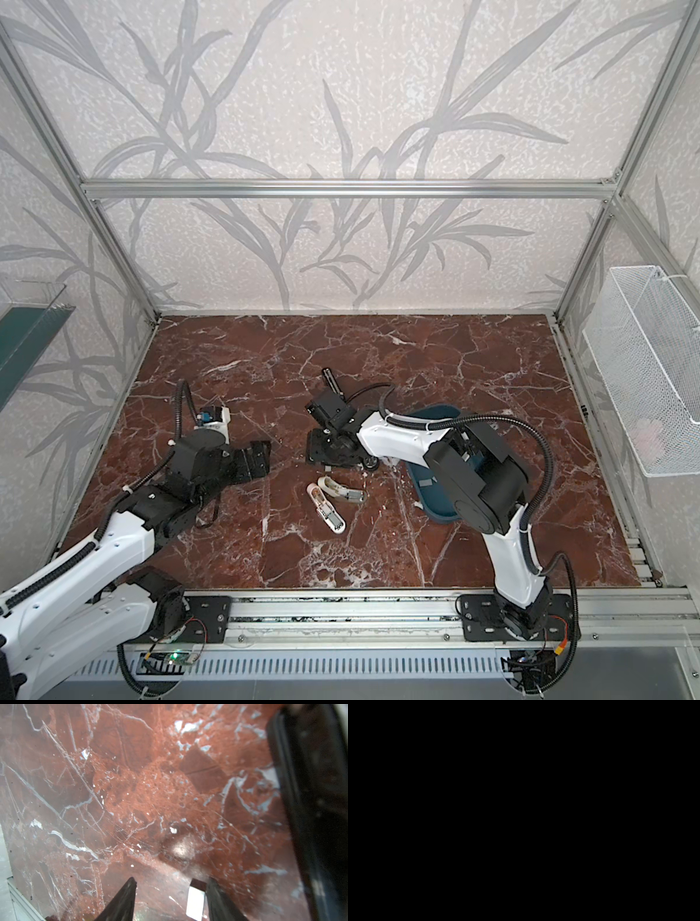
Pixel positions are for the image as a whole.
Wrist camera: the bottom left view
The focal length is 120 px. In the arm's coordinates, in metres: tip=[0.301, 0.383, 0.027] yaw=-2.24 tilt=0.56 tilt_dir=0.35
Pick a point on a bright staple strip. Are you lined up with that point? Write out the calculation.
Bright staple strip: at (196, 901)
Spot straight below the gripper: (176, 871)
Error right in the picture ≈ 0.018 m
Error up in the picture ≈ -0.021 m
Picture right, in the arm's axes = (cos(yaw), sin(yaw)) = (cos(-2.24), sin(-2.24)) = (-0.620, -0.784)
Picture up, in the arm's axes = (-sin(yaw), cos(yaw)) = (0.784, -0.620)
Move = error right × picture right + error up × picture up = 0.018 × (-0.620, -0.784) + (-0.021) × (0.784, -0.620) = (-0.028, -0.001) m
New position = tip + move = (0.301, 0.383) + (-0.028, -0.001) = (0.273, 0.382) m
Distance to move = √((-0.028)² + (-0.001)²) = 0.028 m
Lined up (within 0.02 m)? 0.028 ≥ 0.02, so no
